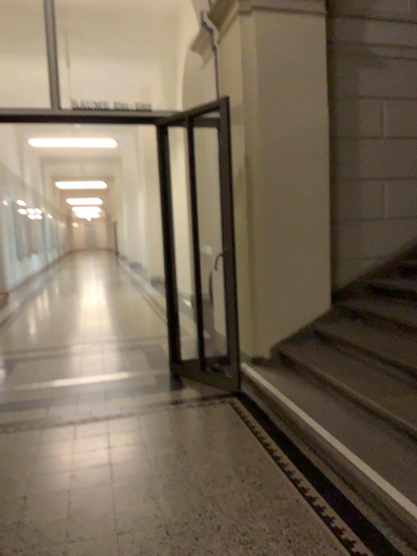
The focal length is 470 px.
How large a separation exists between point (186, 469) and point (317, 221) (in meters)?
2.12

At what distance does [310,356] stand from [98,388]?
5.37ft

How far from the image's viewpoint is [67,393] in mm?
3562

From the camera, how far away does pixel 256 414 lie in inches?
119

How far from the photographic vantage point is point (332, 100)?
13.0 ft

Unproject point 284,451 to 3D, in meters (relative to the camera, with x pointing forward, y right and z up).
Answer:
(2.50, 0.40, -0.94)

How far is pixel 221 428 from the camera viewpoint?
284cm

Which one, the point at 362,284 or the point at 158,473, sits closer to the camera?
the point at 158,473

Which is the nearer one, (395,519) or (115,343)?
(395,519)

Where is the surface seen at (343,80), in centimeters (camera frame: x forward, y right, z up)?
(397, 113, 166)

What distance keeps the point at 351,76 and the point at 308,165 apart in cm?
103

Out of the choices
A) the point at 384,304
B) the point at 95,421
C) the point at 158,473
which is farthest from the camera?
the point at 384,304

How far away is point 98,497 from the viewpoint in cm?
215

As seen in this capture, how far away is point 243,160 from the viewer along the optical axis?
3643mm

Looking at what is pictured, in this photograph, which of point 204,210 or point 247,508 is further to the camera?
point 204,210

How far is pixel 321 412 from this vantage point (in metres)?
2.64

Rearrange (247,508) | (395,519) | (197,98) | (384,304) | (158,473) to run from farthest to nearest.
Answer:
(197,98) → (384,304) → (158,473) → (247,508) → (395,519)

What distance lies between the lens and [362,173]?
407 centimetres

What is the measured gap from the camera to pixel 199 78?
177 inches

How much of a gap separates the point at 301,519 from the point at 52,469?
129cm

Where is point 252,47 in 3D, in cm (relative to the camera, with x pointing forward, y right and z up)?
(345, 31, 168)

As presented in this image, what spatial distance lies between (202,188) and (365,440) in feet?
10.2

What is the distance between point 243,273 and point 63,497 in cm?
219
